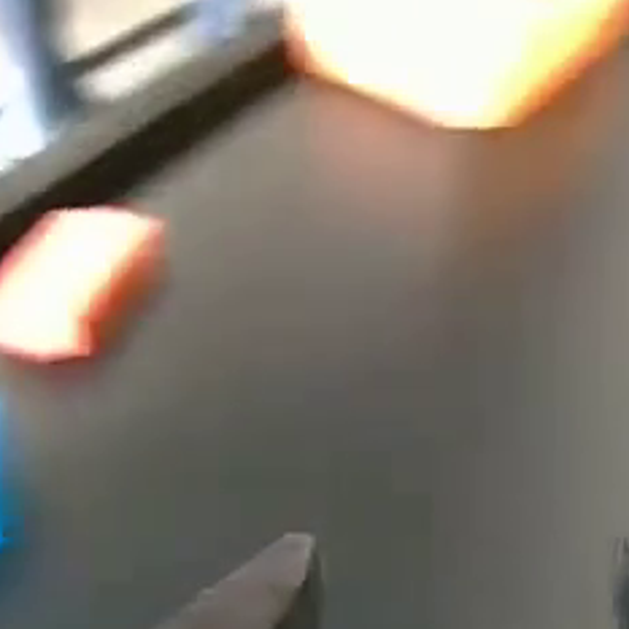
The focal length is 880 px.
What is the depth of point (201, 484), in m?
0.26
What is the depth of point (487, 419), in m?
0.29
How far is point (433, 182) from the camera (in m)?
0.38
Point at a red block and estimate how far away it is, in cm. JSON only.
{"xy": [58, 292], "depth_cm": 29.1}
